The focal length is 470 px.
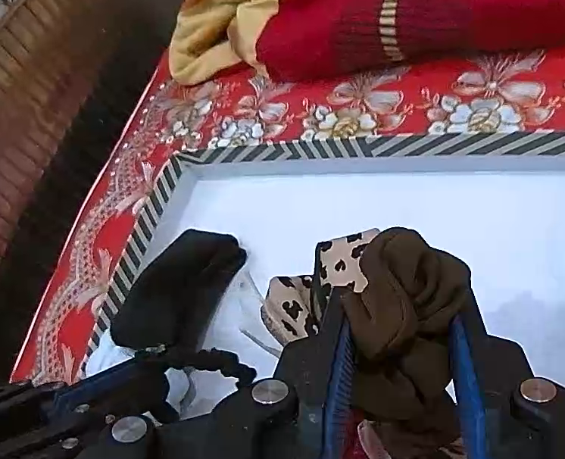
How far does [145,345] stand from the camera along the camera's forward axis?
28.8 centimetres

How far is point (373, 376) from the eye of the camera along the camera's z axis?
0.12 meters

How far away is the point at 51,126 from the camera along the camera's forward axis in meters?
0.58

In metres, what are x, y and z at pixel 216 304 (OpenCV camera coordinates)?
(-0.047, 0.053, 0.326)

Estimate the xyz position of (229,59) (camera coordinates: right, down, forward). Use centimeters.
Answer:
(-6.1, -17.7, 47.3)

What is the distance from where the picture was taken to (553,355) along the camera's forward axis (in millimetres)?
195

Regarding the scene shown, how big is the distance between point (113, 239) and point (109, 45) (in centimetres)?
35.4

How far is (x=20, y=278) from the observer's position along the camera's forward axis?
560mm

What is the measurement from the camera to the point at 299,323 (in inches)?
5.96

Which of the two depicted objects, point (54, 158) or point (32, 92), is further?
point (54, 158)

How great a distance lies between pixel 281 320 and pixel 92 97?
1.941ft

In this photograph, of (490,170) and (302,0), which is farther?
(302,0)

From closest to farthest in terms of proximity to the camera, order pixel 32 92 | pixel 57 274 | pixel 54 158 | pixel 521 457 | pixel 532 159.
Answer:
pixel 521 457 < pixel 532 159 < pixel 57 274 < pixel 32 92 < pixel 54 158

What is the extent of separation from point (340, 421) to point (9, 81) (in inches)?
24.31

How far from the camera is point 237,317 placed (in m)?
0.31

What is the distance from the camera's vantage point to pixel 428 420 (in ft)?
0.40

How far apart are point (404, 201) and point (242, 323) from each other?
0.13m

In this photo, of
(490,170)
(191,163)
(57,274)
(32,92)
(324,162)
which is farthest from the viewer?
(32,92)

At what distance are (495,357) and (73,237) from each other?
1.632 ft

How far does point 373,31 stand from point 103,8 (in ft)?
1.59

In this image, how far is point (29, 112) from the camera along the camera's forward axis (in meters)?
0.55

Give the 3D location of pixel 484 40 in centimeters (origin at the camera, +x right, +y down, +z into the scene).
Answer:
(14.0, -13.5, 29.1)

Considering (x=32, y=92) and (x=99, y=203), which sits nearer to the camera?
(x=99, y=203)
